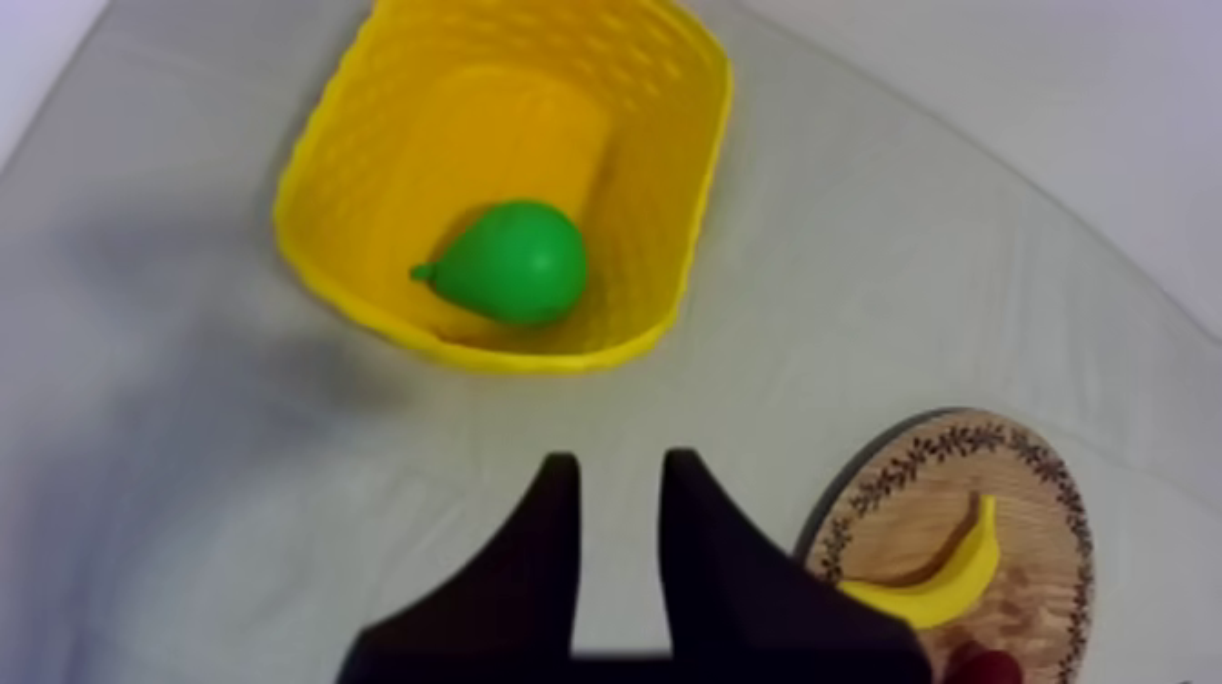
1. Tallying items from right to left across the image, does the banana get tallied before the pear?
yes
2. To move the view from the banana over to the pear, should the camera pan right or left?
left
